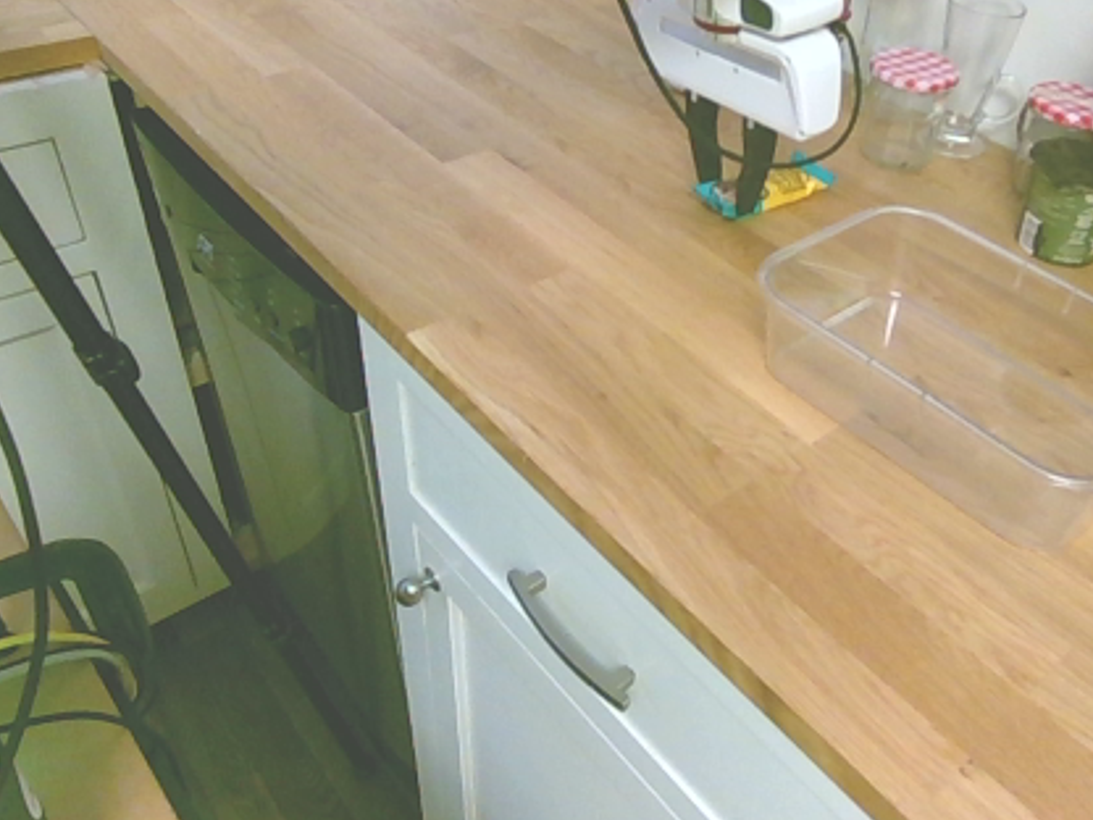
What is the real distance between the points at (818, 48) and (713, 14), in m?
0.081
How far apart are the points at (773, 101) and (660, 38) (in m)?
0.134
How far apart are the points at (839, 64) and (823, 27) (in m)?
0.029
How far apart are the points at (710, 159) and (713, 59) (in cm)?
10.0
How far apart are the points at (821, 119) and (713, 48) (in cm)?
11.1
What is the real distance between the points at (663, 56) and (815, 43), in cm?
16.4
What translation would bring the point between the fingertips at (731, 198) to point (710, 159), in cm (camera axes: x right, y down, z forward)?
-1.8, -3.3, -0.6
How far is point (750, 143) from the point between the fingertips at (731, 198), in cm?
7.6
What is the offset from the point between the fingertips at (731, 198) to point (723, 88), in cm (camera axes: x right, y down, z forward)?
-0.8, -7.5, -7.9
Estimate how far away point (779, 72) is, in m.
0.757
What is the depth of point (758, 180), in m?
0.842
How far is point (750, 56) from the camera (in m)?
0.775
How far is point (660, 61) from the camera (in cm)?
85.8
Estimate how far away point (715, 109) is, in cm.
85.8
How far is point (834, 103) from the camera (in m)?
0.761
